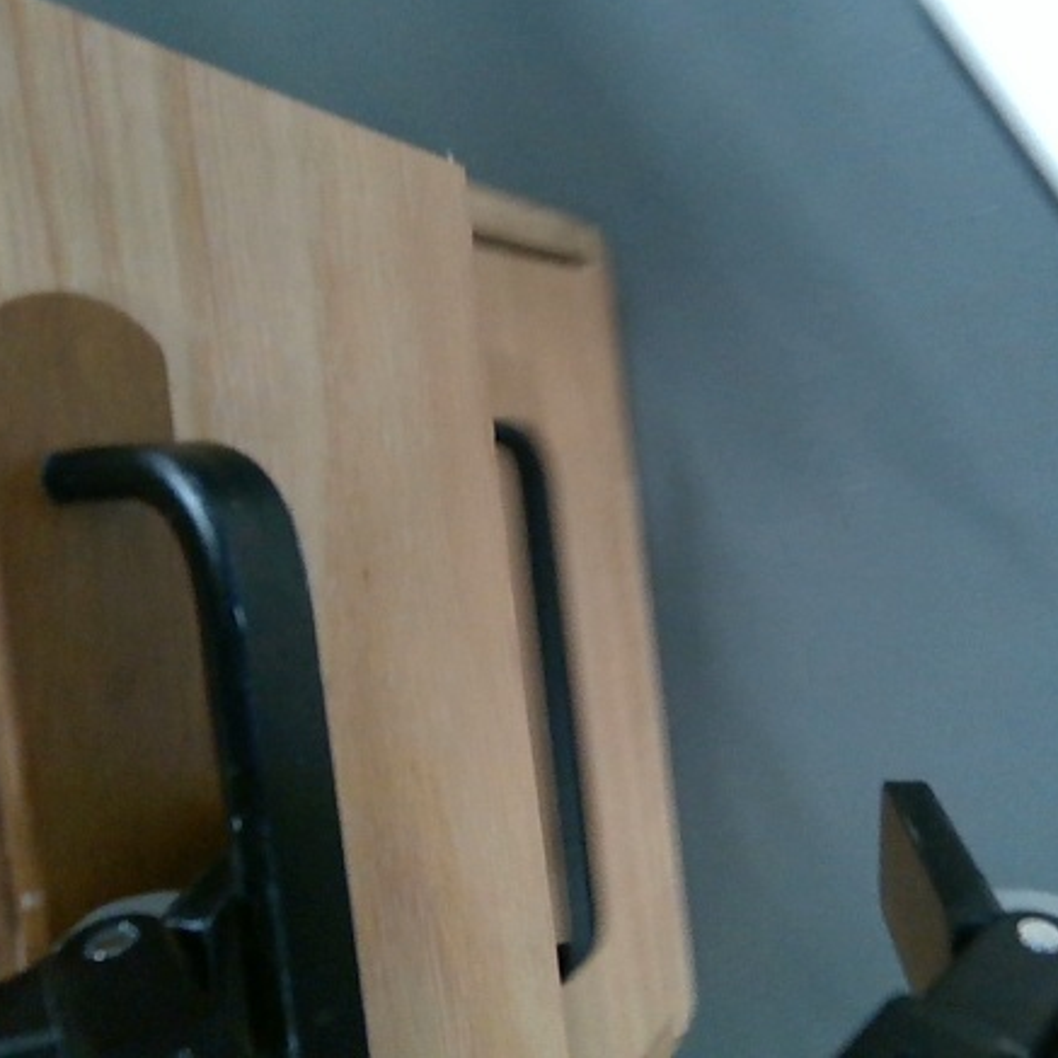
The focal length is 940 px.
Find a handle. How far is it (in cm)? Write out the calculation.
Position in the image: (577, 846)
Edge pixels: (518, 427), (582, 963)
Size in the image = √((582 − 518)² + (963 − 427)²) = 540 px
Actual size ≈ 16.3 cm
Distance from the camera = focal length × actual size / size in the image = 940 × 16.3 / 540 = 28.4 cm
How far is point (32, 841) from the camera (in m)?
0.123
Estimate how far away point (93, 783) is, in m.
0.130
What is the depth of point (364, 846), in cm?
17.1
